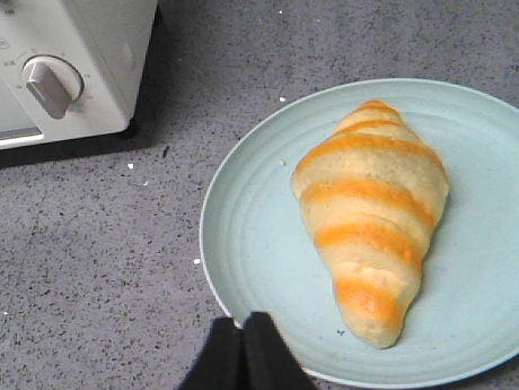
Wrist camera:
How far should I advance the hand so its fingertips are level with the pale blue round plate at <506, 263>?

The pale blue round plate at <506, 263> is 15.7 centimeters ahead.

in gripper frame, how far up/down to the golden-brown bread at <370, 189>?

The TCP, moving up or down in the tool frame to center on the golden-brown bread at <370, 189>, needs to go 2.0 centimeters down.

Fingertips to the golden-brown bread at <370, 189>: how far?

roughly 18.1 centimeters

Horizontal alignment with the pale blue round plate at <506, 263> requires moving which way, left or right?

Right, that's it.

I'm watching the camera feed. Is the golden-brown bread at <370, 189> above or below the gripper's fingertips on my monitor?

The golden-brown bread at <370, 189> appears above the gripper's fingertips in the picture.

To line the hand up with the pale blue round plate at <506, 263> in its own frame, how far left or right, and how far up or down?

The alignment correction needed for the pale blue round plate at <506, 263> in the end effector's frame is 13.5 centimeters to the right and 5.7 centimeters down.

